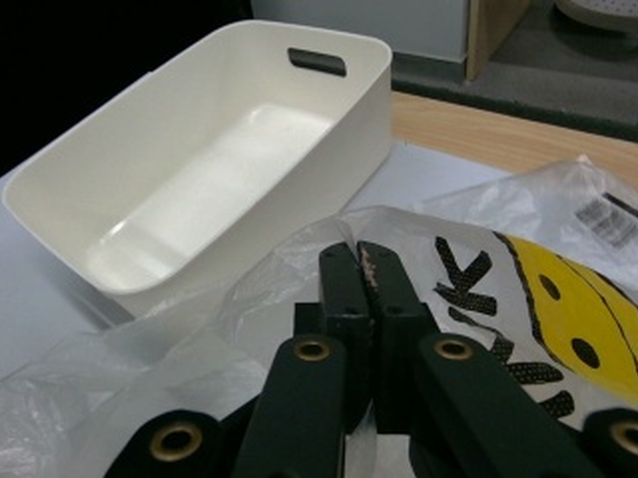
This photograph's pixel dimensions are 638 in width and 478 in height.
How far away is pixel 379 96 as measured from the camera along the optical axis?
320 mm

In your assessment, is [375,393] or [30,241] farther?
[30,241]

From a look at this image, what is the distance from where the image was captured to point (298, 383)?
0.199 ft

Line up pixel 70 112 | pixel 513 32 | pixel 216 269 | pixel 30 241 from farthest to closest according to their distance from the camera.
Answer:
pixel 513 32 > pixel 70 112 > pixel 30 241 > pixel 216 269

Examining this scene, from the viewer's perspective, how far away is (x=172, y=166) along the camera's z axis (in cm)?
42.9

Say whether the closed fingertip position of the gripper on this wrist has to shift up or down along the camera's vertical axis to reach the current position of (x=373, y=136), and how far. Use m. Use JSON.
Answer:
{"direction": "up", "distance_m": 0.087}

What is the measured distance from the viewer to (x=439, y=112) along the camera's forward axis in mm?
443

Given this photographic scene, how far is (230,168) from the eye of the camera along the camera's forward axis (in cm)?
42.5

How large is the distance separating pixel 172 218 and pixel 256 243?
157 millimetres

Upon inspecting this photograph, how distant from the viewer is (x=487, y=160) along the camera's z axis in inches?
15.22

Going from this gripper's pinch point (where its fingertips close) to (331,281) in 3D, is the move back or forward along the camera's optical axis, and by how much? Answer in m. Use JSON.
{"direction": "back", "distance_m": 0.024}

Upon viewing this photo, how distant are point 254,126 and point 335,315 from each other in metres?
0.417

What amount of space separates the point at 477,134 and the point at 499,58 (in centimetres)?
130.6

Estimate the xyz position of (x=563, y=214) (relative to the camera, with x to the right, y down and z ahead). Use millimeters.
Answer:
(170, -17, 303)

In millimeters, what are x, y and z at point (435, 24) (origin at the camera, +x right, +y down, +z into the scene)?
(366, -674, 1361)

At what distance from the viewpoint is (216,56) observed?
424mm

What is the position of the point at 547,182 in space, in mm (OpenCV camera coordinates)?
(166, -41, 316)

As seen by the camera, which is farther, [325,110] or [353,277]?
[325,110]

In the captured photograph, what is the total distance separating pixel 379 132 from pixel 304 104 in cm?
13.0

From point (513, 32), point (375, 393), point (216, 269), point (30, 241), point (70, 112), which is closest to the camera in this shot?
point (375, 393)

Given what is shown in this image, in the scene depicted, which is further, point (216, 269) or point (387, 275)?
point (216, 269)

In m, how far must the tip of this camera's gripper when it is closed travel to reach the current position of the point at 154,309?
0.170

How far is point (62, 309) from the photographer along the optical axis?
352mm

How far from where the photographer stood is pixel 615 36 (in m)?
1.452

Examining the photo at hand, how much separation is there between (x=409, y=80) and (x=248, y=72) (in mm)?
1204

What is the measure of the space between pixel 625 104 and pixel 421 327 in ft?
4.953

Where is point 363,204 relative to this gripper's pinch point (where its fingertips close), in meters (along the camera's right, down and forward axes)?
(0.030, -0.035, 0.246)
